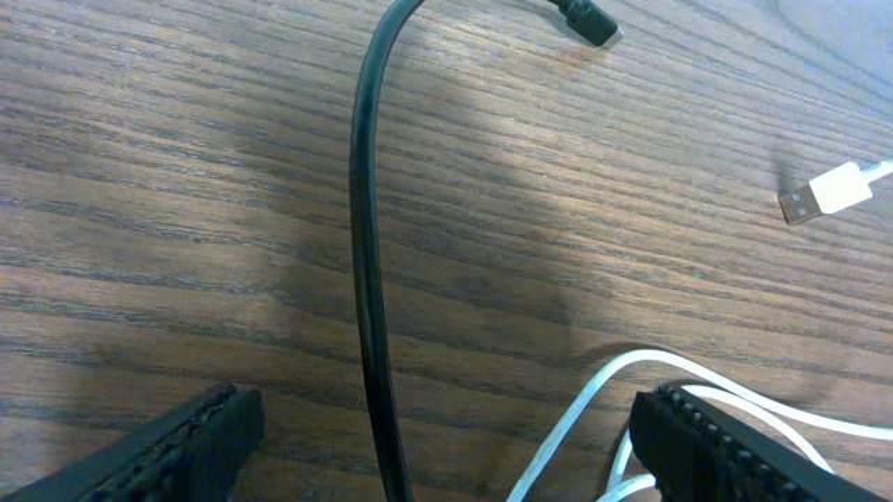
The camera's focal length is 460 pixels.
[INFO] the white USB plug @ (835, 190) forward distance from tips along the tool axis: 92 mm
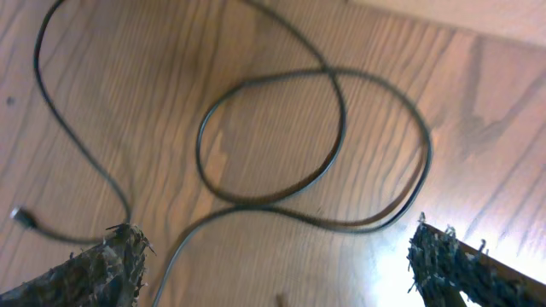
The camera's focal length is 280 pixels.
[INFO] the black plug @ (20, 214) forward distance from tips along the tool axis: 185 mm
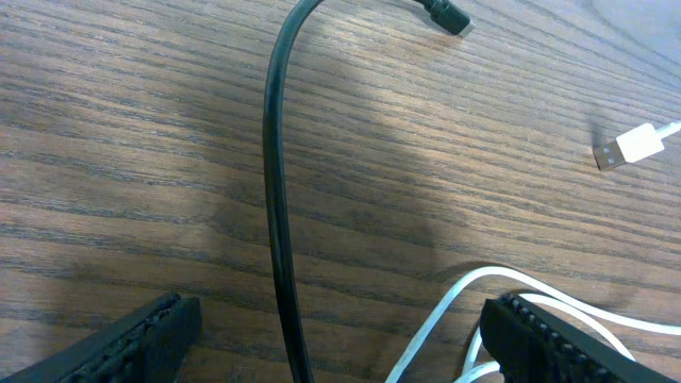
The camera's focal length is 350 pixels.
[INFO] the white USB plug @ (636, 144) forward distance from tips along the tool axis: 92 mm
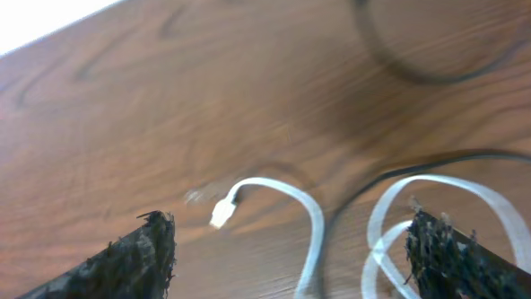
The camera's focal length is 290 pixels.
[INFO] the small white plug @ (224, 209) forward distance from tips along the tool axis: 149 mm
